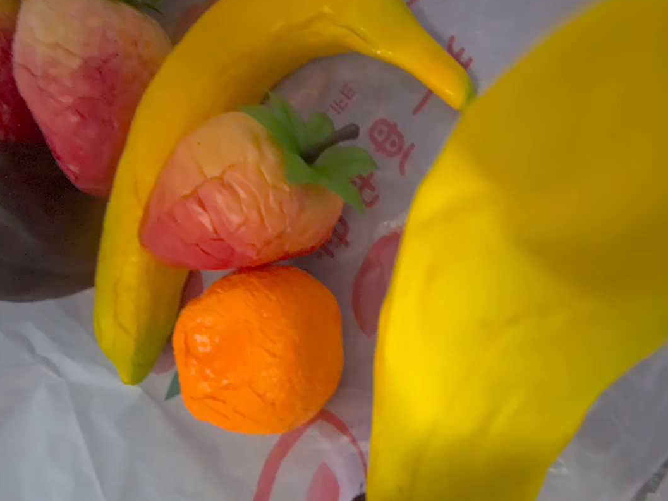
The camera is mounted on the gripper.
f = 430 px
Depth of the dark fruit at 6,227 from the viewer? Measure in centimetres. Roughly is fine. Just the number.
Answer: 19
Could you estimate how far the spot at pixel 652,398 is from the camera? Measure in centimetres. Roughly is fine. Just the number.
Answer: 12
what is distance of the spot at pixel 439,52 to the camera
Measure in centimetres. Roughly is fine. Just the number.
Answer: 15
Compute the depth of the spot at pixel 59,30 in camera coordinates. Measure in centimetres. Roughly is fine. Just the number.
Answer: 17
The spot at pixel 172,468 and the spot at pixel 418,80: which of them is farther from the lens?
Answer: spot at pixel 172,468
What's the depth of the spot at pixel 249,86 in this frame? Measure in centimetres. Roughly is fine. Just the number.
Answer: 18
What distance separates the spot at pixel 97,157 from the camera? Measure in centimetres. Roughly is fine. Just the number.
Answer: 19
